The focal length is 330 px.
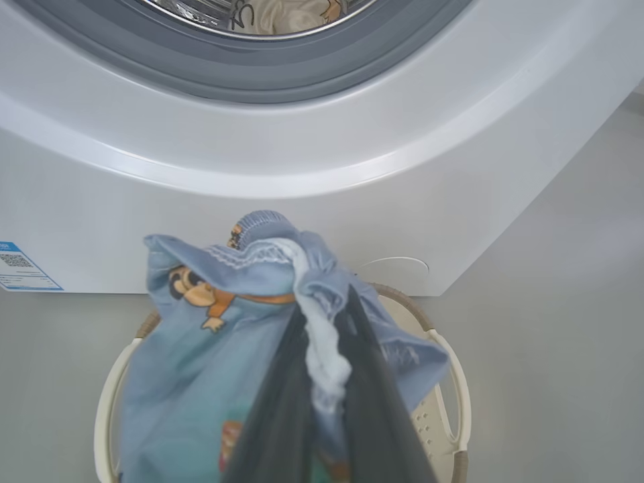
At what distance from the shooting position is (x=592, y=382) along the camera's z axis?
1.375ft

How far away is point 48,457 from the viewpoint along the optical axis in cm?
33.5

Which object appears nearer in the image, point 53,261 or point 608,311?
point 53,261

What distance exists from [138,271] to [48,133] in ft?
0.58

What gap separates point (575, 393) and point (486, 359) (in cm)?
12.4

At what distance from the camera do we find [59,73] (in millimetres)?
200

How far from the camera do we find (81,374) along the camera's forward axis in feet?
1.24

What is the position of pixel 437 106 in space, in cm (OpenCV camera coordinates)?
(8.4, -9.8, 23.2)

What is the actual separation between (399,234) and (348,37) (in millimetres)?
194

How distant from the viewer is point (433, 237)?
0.34m

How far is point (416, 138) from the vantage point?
9.87 inches

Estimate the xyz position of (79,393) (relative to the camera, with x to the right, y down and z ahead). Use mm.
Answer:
(-269, 169, 369)

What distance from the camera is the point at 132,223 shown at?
29.8 cm

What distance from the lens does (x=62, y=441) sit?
1.126 feet

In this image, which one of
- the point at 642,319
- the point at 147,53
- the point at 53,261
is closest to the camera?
the point at 147,53

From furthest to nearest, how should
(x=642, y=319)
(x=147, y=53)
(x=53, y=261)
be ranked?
1. (x=642, y=319)
2. (x=53, y=261)
3. (x=147, y=53)

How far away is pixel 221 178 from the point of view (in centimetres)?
27.3

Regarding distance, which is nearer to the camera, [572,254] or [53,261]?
[53,261]

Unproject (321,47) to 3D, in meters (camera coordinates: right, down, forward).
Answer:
(0.000, -0.124, 0.205)

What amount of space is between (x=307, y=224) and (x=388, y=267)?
0.13 metres

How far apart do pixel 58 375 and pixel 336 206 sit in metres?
0.37

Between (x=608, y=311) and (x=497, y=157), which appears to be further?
(x=608, y=311)

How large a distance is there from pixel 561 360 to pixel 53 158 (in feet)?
1.98
